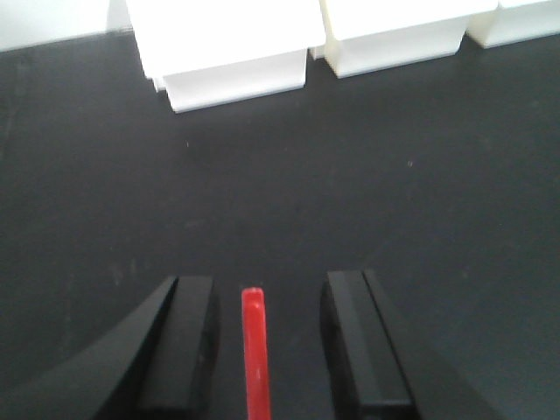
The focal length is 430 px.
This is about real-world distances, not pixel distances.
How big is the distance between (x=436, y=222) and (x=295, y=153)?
126 millimetres

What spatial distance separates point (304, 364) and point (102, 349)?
0.18 meters

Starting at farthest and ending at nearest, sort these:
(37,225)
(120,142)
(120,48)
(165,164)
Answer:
(120,48) > (120,142) > (165,164) > (37,225)

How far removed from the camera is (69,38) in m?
0.53

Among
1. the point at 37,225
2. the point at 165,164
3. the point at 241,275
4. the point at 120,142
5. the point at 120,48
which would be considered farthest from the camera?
the point at 120,48

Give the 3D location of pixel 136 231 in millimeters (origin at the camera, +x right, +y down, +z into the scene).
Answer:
(-99, 30, 320)

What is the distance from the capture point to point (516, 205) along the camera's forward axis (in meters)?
0.31

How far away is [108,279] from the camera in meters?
0.29

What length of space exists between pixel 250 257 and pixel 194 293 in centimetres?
19.4

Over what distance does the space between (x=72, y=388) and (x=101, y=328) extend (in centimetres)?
22.0

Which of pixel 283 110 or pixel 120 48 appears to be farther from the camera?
pixel 120 48

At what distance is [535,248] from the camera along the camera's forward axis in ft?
0.92

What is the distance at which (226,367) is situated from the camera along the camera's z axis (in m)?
0.24

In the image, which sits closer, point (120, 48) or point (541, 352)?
point (541, 352)

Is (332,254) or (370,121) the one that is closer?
(332,254)

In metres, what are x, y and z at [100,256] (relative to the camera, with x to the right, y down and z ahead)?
(-0.120, 0.046, 0.306)

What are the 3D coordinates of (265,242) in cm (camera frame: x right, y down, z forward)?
(-0.4, 3.6, 30.2)

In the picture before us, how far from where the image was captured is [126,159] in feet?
1.25

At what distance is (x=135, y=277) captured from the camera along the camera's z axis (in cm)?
29.0

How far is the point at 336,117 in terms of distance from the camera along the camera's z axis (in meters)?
0.40

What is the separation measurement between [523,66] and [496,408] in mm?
342

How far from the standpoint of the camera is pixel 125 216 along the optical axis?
0.33 metres

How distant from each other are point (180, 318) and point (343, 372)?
35 mm
